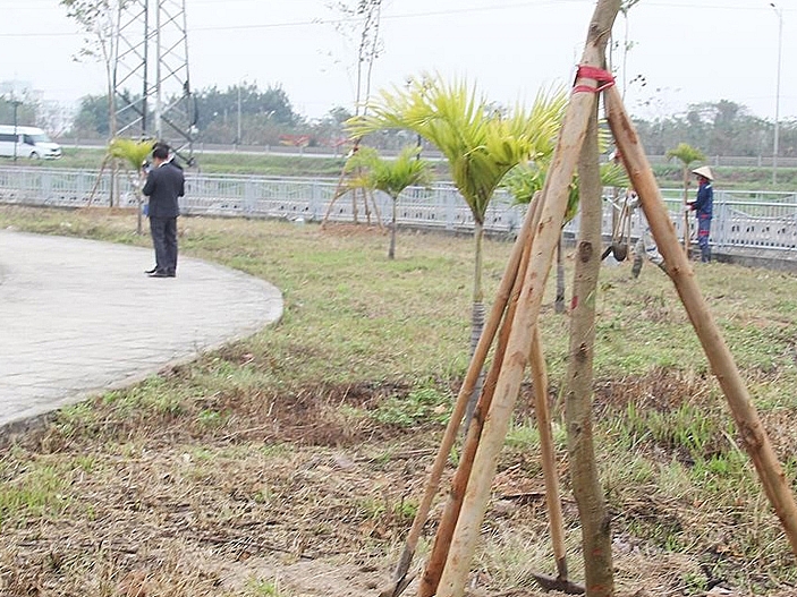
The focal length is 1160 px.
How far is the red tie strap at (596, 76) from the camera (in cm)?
320.1
